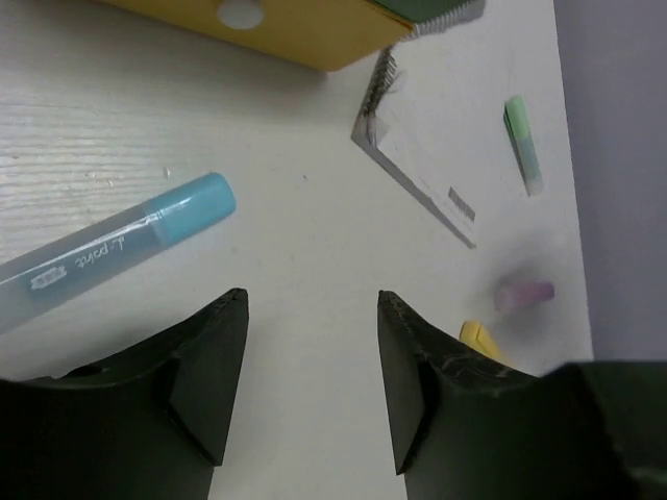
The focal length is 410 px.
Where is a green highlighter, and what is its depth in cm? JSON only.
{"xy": [517, 124], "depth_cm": 45.4}
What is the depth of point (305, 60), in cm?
25.7
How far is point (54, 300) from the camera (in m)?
0.165
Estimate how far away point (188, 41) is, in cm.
21.5
